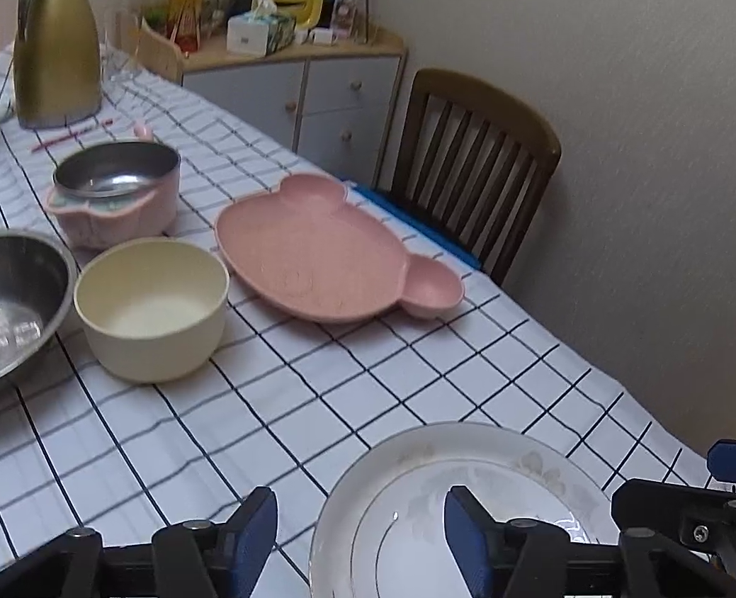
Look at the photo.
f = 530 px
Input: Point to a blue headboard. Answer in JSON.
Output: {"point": null}
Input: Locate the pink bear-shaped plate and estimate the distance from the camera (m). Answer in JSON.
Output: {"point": [328, 254], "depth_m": 0.494}
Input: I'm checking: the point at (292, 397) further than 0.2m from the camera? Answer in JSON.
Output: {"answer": true}
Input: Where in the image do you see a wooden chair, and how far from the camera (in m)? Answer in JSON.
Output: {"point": [470, 154], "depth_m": 1.145}
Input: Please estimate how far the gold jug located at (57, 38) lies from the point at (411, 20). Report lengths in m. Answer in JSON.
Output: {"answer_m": 0.828}
